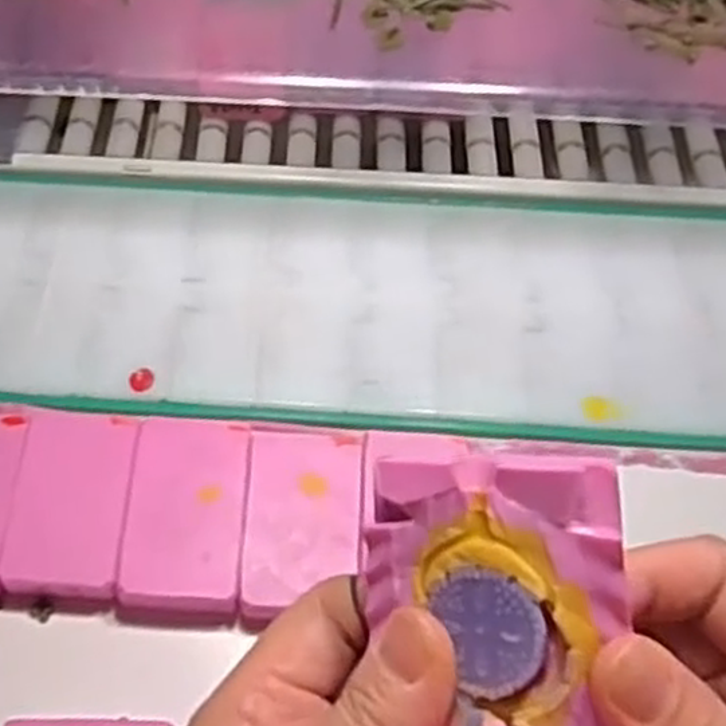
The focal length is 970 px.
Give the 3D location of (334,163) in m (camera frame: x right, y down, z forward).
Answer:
(-0.015, -0.104, 0.492)

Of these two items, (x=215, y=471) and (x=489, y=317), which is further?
(x=489, y=317)

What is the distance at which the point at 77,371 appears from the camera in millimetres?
410

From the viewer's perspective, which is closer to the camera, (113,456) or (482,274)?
(113,456)

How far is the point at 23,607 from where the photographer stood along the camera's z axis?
36.9 centimetres

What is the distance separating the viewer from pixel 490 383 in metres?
0.417

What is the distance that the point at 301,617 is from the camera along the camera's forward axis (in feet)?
0.856

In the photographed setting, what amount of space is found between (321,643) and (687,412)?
0.229 metres

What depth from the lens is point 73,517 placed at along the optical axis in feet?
1.208

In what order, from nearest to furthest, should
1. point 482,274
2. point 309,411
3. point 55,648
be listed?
1. point 55,648
2. point 309,411
3. point 482,274

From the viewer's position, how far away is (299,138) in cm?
49.4

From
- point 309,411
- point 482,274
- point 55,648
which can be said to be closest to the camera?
point 55,648

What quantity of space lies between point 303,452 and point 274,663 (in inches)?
5.54

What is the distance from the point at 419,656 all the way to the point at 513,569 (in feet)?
0.093

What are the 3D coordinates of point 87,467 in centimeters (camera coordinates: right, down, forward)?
(-10.7, 4.0, 37.7)

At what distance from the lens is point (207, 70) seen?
482 mm

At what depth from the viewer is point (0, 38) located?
1.546 ft

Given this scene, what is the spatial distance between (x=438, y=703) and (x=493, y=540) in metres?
0.037

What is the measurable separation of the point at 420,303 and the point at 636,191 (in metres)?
0.141

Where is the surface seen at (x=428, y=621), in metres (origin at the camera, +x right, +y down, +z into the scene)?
(0.014, 0.057, 0.228)

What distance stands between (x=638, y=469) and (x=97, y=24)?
346 mm

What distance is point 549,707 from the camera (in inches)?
8.83

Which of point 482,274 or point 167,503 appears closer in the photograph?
point 167,503
